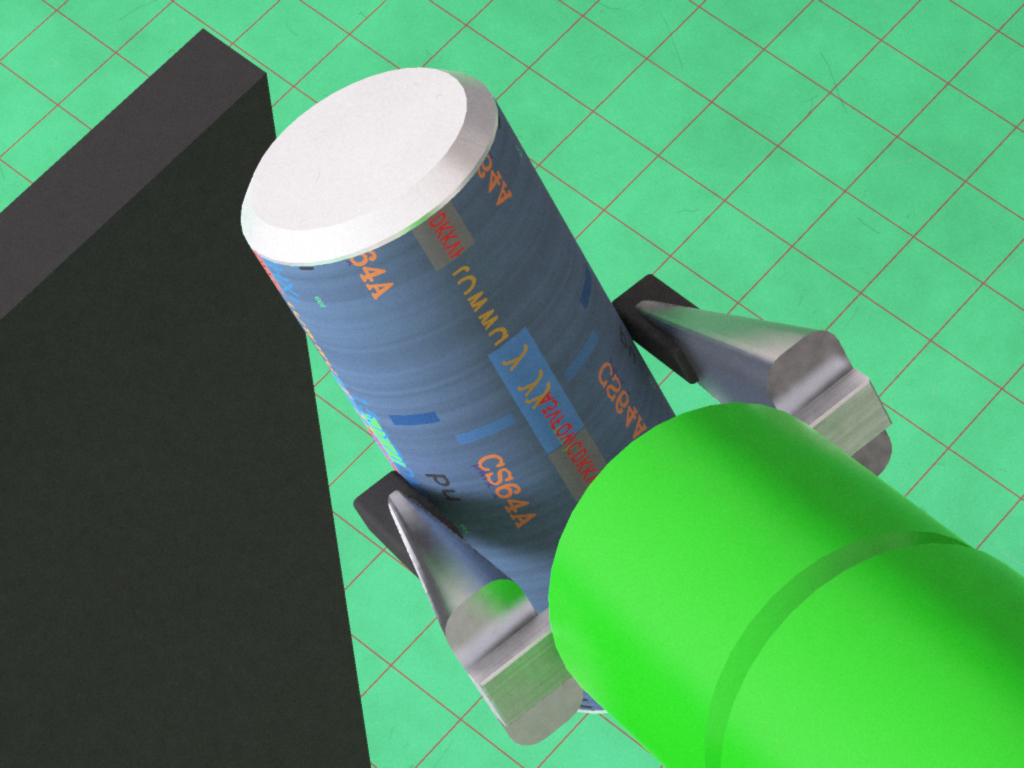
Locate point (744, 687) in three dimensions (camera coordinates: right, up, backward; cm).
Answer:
(3.7, -4.8, -54.0)

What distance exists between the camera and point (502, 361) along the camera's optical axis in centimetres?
63.1

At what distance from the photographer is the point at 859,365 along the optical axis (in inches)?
69.21

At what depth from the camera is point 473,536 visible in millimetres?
660

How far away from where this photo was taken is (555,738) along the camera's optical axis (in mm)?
1655

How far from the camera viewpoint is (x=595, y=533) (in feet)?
1.914

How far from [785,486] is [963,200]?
1.261 metres

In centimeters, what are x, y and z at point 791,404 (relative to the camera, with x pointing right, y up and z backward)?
(5.1, -0.4, -61.7)

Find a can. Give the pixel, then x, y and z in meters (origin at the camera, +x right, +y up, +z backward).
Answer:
(453, 308), at (-0.011, 0.014, -0.622)

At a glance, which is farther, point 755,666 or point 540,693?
point 540,693

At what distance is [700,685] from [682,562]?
23 millimetres

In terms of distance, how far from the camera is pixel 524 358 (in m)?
0.633

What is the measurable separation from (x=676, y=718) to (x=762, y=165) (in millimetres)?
1280

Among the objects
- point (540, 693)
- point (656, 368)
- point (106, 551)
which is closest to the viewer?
point (540, 693)

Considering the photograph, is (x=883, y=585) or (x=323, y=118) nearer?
(x=883, y=585)

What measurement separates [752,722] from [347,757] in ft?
1.836

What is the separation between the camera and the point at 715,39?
1866 mm

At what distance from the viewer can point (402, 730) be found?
5.444 feet
